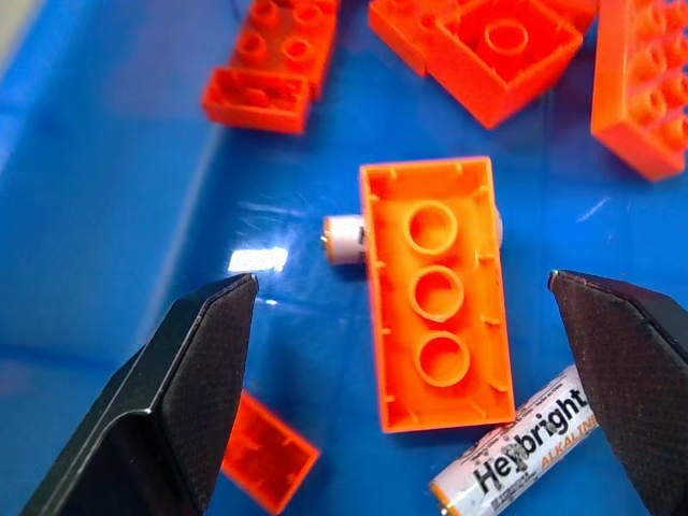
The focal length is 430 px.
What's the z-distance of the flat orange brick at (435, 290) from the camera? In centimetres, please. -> About 10.4cm
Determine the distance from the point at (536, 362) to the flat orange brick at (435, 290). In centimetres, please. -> About 3.9cm
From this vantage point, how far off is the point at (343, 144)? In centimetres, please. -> About 14.1cm
